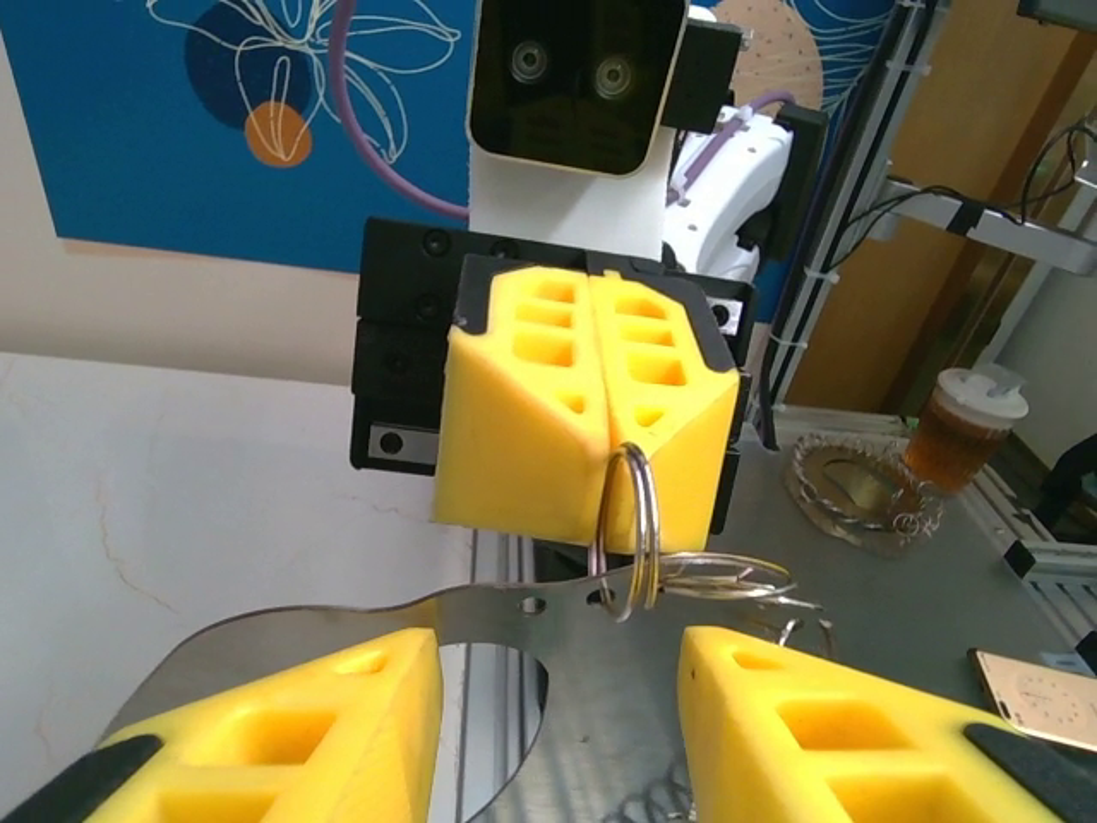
### Sorting detections by x descending, would the cup come before or after an object sitting exactly at the image centre?
Before.

### Which half of the picture (left or right) would you mask so that the cup disappears?
Right.

### If you swept your eyes up from the bottom edge of the picture, which of the cup or the phone would you come to first?
The phone.

